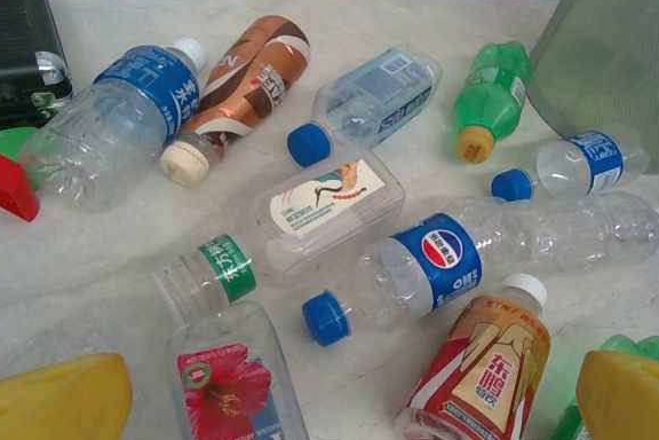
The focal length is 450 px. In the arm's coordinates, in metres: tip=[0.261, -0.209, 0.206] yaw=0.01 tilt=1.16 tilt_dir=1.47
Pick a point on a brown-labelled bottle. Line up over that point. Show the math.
Brown-labelled bottle: pixel (262, 64)
Spot straight below the gripper: below the picture
Offset right in the picture ~ -0.039 m
Offset up in the picture ~ 0.279 m
Picture right, in the arm's axes = (cos(yaw), sin(yaw)) = (cos(0.01), sin(0.01)) = (1.000, 0.010)
Picture up, in the arm's axes = (-sin(yaw), cos(yaw)) = (-0.010, 1.000)
Move = offset right * picture right + offset up * picture up = -0.039 * (1.000, 0.010) + 0.279 * (-0.010, 1.000) = (-0.042, 0.279) m
Target = tip + move = (0.261, -0.209) + (-0.042, 0.279) = (0.219, 0.070) m
Length of the move = sqrt((-0.042)**2 + 0.279**2) = 0.282 m
Already lined up (within 0.02 m)? 0.282 >= 0.02, so no
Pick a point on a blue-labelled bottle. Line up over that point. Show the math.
Blue-labelled bottle: pixel (370, 103)
Spot straight below the gripper: below the picture
Offset right in the picture ~ 0.048 m
Offset up in the picture ~ 0.257 m
Picture right, in the arm's axes = (cos(yaw), sin(yaw)) = (cos(0.01), sin(0.01)) = (1.000, 0.010)
Picture up, in the arm's axes = (-sin(yaw), cos(yaw)) = (-0.010, 1.000)
Move = offset right * picture right + offset up * picture up = 0.048 * (1.000, 0.010) + 0.257 * (-0.010, 1.000) = (0.045, 0.257) m
Target = tip + move = (0.261, -0.209) + (0.045, 0.257) = (0.306, 0.048) m
Length of the move = sqrt(0.045**2 + 0.257**2) = 0.261 m
Already lined up (within 0.02 m)? 0.261 >= 0.02, so no
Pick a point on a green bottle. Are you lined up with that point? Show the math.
Green bottle: pixel (489, 103)
Spot straight below the gripper: below the picture
Offset right in the picture ~ 0.157 m
Offset up in the picture ~ 0.287 m
Picture right, in the arm's axes = (cos(yaw), sin(yaw)) = (cos(0.01), sin(0.01)) = (1.000, 0.010)
Picture up, in the arm's axes = (-sin(yaw), cos(yaw)) = (-0.010, 1.000)
Move = offset right * picture right + offset up * picture up = 0.157 * (1.000, 0.010) + 0.287 * (-0.010, 1.000) = (0.154, 0.289) m
Target = tip + move = (0.261, -0.209) + (0.154, 0.289) = (0.415, 0.080) m
Length of the move = sqrt(0.154**2 + 0.289**2) = 0.327 m
Lined up (within 0.02 m)? 0.327 >= 0.02, so no
